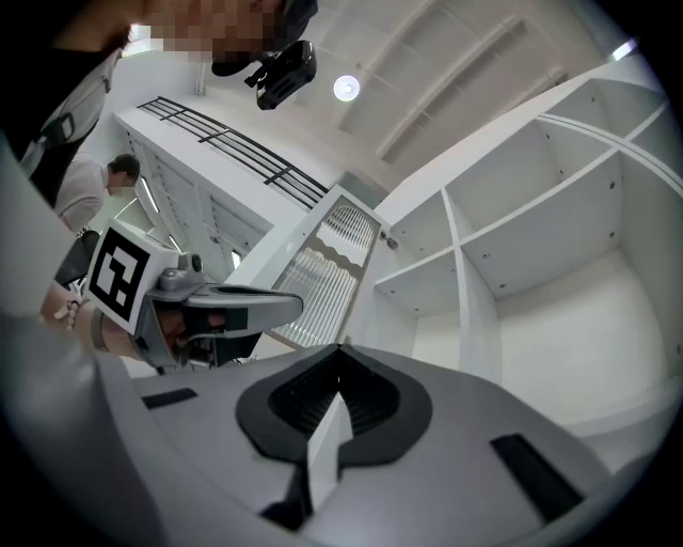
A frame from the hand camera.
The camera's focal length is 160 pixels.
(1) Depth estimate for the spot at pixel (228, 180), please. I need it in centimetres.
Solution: approx. 158 cm
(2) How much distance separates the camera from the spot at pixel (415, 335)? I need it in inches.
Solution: approx. 21 in
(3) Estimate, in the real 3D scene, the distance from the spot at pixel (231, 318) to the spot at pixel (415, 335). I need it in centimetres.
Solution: approx. 59 cm
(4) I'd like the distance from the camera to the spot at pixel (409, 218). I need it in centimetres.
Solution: approx. 62 cm
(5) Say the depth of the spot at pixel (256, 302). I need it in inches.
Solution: approx. 5 in
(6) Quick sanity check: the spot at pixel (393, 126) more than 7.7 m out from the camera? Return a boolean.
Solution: false
